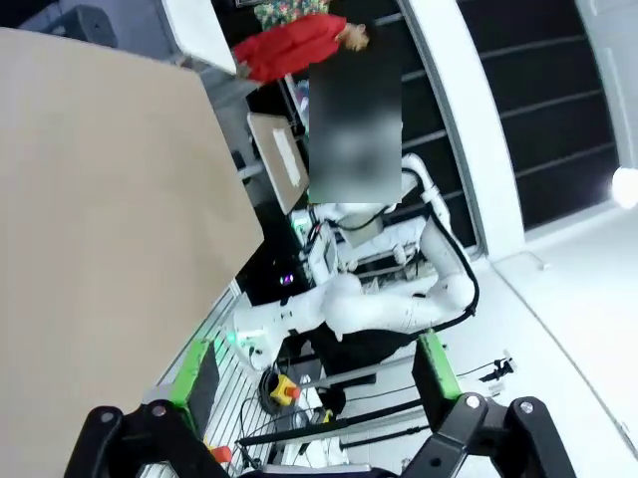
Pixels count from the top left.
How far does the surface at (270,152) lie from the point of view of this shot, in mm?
2055 millimetres
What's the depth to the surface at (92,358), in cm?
38.6 centimetres
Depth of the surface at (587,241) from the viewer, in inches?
127.1 inches
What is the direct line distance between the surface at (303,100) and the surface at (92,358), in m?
4.056 metres
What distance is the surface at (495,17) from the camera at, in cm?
311.1 centimetres
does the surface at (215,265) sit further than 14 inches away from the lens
Yep
